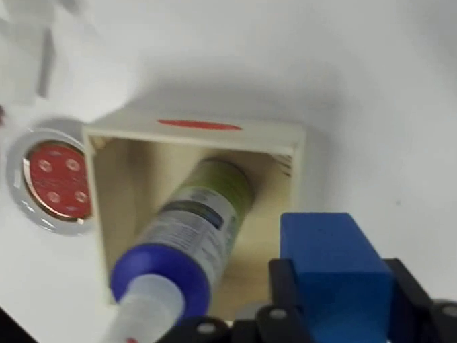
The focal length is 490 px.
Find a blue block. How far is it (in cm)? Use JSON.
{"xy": [336, 246], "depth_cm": 16.7}
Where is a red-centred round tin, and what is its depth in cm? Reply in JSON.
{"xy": [56, 179], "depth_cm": 38.5}
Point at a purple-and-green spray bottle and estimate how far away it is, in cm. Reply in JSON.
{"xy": [191, 231], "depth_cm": 26.5}
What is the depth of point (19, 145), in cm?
37.6
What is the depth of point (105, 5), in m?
0.327
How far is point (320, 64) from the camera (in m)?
0.319
